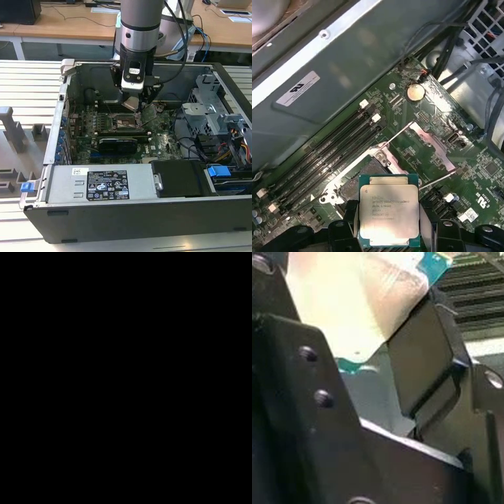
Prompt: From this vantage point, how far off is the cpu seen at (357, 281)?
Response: 14cm

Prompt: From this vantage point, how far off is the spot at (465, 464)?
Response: 10cm

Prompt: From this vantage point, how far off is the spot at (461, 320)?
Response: 27cm

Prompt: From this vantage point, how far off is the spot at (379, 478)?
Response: 7cm

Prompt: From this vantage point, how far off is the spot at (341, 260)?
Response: 14cm

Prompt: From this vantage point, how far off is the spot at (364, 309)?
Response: 15cm

